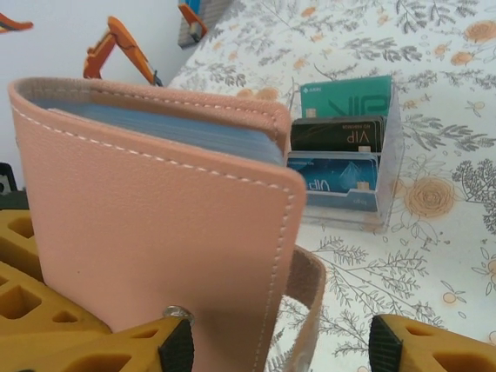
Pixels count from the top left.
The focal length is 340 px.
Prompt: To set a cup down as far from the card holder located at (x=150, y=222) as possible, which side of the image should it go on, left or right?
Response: right

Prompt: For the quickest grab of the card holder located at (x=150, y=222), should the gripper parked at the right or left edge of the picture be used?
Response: left

